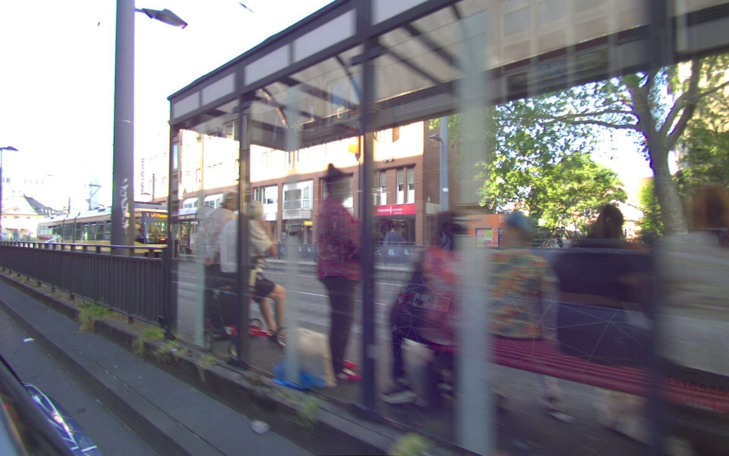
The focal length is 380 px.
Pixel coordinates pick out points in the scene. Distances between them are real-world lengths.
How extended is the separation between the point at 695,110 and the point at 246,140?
2.79m

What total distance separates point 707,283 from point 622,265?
0.95ft

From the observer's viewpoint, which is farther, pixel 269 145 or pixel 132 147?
pixel 132 147

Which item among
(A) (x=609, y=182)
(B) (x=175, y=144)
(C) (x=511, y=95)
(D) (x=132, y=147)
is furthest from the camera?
(A) (x=609, y=182)

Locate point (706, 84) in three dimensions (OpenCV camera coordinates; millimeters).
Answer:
(1214, -481, 1324)

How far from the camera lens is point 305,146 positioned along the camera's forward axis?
8.73 feet

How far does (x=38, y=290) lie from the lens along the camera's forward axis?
25.9 ft

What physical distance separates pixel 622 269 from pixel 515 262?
0.53 meters

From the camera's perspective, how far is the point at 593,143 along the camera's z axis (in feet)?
65.0

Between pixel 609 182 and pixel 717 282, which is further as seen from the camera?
pixel 609 182

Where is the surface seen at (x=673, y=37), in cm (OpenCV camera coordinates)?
(112, -65, 135)

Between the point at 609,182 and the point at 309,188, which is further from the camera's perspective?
the point at 609,182

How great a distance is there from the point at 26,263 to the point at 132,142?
20.7 ft

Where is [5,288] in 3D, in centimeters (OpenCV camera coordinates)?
(-911, 155, 975)

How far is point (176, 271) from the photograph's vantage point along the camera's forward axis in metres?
16.5

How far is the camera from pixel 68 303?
247 inches

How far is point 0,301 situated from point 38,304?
4.13 feet

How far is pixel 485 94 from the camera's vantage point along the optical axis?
1787mm

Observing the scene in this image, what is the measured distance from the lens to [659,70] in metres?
1.39

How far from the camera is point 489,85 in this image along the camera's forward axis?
177 cm

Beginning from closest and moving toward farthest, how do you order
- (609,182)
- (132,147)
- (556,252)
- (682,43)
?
(682,43), (132,147), (556,252), (609,182)

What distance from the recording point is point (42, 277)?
26.8 ft

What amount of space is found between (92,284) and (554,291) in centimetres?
958
